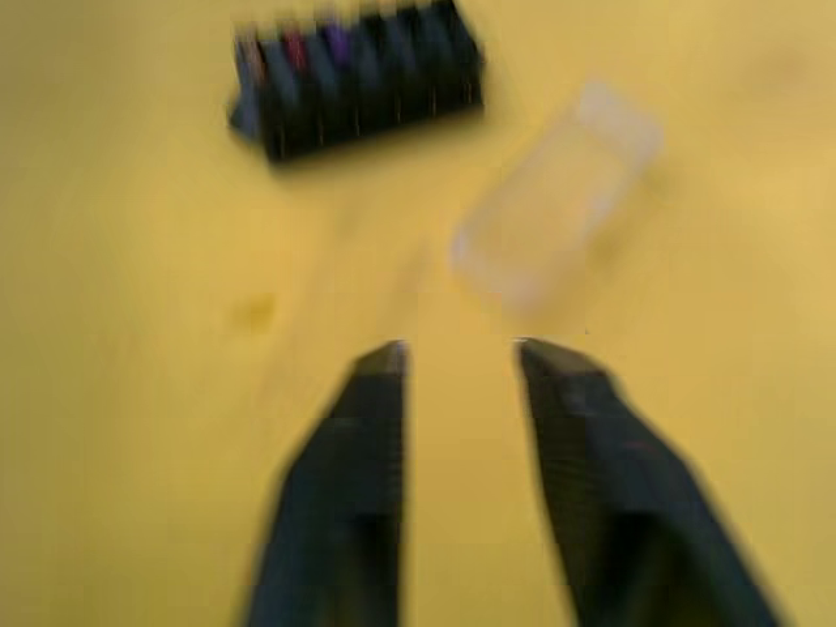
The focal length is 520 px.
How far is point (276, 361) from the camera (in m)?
0.17
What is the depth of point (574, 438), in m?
0.07
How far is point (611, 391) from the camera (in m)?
0.07
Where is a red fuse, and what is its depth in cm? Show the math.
Location: (294, 45)
Edges: (292, 32), (298, 71)
Size in pixels = √((298 - 292)² + (71 - 32)²) = 39 px
Actual size ≈ 1.4 cm
Depth = focal length × actual size / size in pixels = 520 × 1.4 / 39 = 18.7 cm
